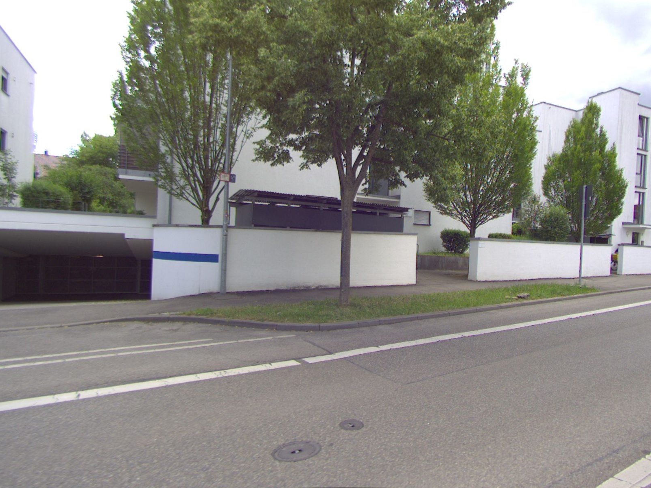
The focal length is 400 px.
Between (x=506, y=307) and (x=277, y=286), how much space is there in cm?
597

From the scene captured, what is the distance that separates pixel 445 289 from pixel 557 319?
12.5 ft

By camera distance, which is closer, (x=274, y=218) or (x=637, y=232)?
(x=274, y=218)

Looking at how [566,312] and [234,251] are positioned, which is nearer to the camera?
[566,312]

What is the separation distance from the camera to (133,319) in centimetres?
776

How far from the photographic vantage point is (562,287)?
1303 cm

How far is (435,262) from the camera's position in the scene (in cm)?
1922

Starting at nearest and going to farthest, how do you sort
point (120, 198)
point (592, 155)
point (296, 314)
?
point (296, 314) < point (592, 155) < point (120, 198)

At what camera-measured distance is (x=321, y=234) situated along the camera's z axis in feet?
38.5

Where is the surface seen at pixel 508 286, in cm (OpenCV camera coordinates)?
(605, 135, 1291)

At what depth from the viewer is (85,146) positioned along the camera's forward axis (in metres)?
39.3

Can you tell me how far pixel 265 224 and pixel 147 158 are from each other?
3563mm

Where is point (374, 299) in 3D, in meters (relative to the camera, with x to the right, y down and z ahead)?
(1.21, 1.30, 9.78)

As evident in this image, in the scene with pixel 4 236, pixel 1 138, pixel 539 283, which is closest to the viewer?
pixel 539 283

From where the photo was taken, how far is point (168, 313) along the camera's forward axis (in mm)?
7957

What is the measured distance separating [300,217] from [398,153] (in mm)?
4192

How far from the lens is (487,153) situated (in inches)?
333

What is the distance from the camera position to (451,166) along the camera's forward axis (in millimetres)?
11167

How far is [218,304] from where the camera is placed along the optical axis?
8915mm

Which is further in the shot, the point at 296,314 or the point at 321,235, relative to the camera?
the point at 321,235

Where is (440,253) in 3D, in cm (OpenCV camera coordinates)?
(566, 45, 1932)

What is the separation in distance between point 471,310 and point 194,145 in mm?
8723

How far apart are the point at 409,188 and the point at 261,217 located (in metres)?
11.5
